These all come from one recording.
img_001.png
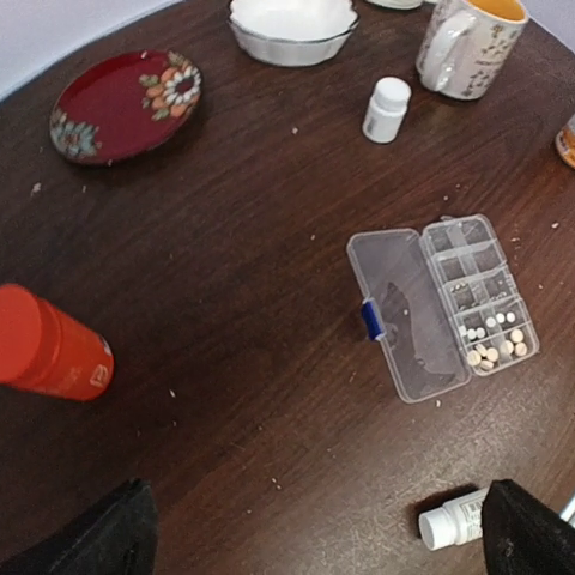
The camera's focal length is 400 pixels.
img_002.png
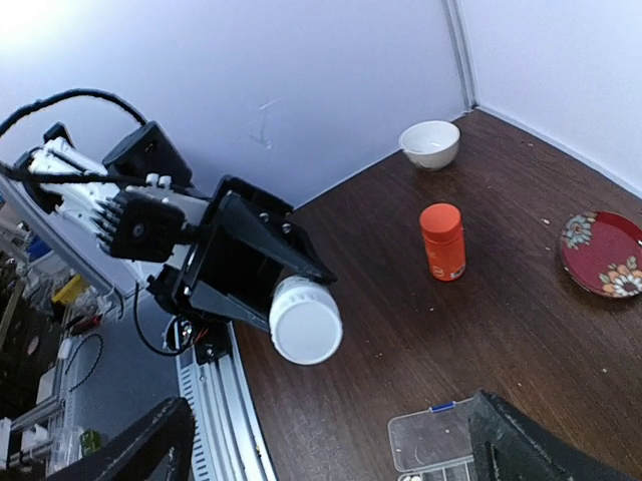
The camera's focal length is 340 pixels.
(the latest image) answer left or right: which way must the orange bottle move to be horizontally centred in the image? Left
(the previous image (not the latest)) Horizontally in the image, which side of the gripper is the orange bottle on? Left
